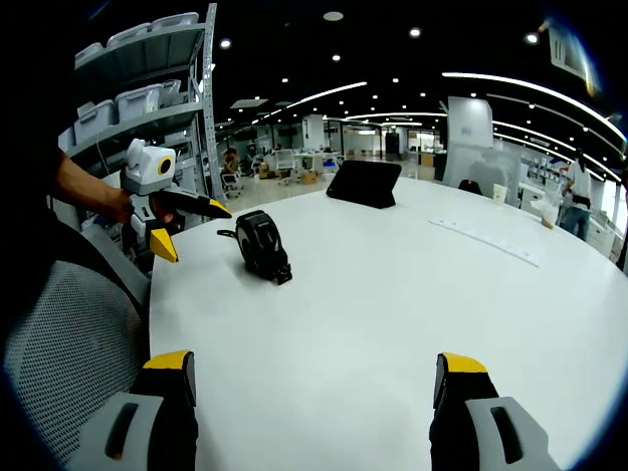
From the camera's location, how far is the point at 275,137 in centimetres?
523.5

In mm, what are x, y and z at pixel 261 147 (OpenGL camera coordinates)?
(-1372, 2346, -5168)

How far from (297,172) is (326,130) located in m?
1.799

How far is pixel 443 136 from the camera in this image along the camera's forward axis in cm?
418.8

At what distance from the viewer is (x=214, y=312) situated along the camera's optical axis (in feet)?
0.748

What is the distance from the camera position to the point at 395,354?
16.6 cm

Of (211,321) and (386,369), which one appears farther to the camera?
(211,321)

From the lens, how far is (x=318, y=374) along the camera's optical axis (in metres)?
0.155

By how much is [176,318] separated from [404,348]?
266mm

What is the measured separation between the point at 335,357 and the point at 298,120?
6044 millimetres

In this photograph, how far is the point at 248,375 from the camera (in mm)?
153

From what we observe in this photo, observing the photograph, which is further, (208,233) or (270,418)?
(208,233)

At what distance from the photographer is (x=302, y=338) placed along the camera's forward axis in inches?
7.59

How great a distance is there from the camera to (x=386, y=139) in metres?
4.921

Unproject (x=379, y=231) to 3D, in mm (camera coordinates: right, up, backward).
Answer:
(132, 9, -418)

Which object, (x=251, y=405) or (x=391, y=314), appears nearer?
(x=251, y=405)

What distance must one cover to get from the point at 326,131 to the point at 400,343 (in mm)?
5811

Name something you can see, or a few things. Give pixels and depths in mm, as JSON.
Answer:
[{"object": "tape measure", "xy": [261, 247], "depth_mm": 275}]
